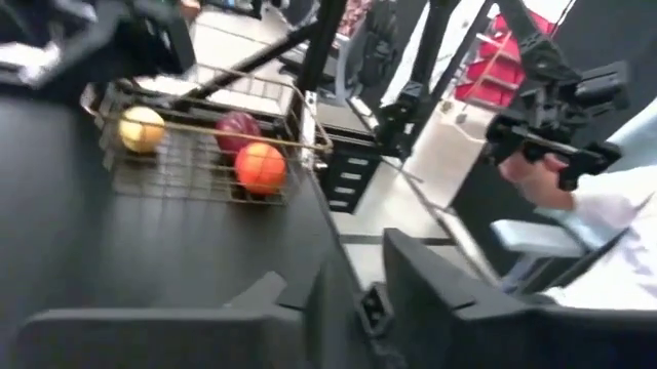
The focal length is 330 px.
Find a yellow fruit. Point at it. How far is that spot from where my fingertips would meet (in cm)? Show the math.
Where the fingertips would meet: pixel (361, 245), depth ≈ 11.0 cm
Yellow fruit: pixel (142, 134), depth ≈ 46.1 cm
Forward = object depth - fingertip depth = 46.1 - 11.0 = 35.1 cm
Right of the fingertips ≈ -27.4 cm
Down from the fingertips ≈ -9.3 cm
Distance = sqrt(forward^2 + right^2 + down^2) = sqrt(35.1^2 + (-27.4)^2 + (-9.3)^2) = 45.5 cm
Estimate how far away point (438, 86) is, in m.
2.623
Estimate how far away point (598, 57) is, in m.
1.510
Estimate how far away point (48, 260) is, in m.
0.317
